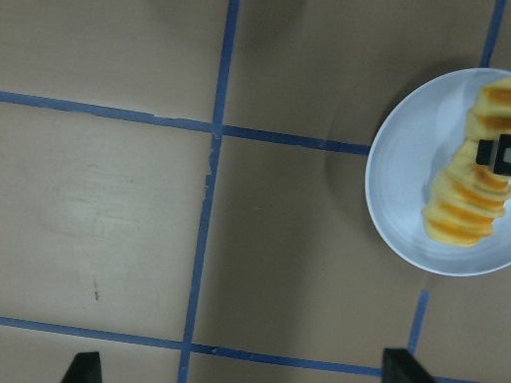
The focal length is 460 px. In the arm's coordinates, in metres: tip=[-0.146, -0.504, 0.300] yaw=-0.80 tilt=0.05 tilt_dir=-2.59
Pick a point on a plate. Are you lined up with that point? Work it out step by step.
Plate: at (419, 138)
Where the gripper would land: (221, 201)
Error right in the image ≈ 0.194 m
Error up in the image ≈ 0.060 m
Image right, in the arm's axes = (cos(yaw), sin(yaw)) = (cos(-0.80), sin(-0.80)) = (0.697, -0.717)
Image up, in the arm's axes = (-sin(yaw), cos(yaw)) = (0.717, 0.697)
Move = error right · image right + error up · image up = 0.194 · (0.697, -0.717) + 0.060 · (0.717, 0.697) = (0.178, -0.097) m
Goal = tip + move = (-0.146, -0.504) + (0.178, -0.097) = (0.032, -0.601) m
Distance to move = √(0.178² + (-0.097)²) = 0.203 m
Lined up (within 0.02 m)? 0.203 ≥ 0.02, so no
